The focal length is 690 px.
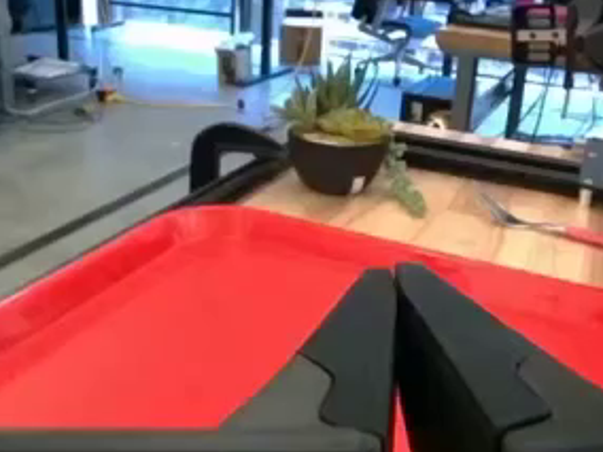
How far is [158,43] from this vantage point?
510.9 cm

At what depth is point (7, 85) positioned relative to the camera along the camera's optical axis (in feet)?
12.195

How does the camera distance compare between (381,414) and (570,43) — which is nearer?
(381,414)

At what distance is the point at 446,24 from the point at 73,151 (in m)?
2.174

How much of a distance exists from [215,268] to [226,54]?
401.1 cm

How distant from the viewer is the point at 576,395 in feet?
0.213

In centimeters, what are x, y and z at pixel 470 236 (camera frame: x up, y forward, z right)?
(-0.9, 61.4, 15.2)

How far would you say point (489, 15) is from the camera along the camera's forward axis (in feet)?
7.164

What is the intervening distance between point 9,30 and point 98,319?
3708 millimetres

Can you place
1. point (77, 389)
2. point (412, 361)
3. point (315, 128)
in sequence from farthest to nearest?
point (315, 128), point (77, 389), point (412, 361)

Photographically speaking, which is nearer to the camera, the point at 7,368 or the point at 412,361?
the point at 412,361

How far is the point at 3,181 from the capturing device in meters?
3.111

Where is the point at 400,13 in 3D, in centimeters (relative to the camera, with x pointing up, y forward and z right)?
(125.8, 397.0, 58.6)

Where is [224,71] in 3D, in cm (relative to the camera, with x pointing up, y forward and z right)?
(101.0, 442.6, -49.9)

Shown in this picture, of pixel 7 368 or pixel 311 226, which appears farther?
pixel 311 226

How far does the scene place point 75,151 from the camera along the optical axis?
3511mm

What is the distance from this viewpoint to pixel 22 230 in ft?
8.743

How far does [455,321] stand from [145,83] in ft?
15.016

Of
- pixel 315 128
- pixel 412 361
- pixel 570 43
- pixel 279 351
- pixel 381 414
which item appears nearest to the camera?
pixel 381 414

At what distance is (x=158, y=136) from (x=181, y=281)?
339.5 centimetres

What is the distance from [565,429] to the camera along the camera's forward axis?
59mm

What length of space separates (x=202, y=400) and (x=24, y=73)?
3820 mm

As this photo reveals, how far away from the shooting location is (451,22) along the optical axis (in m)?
2.057
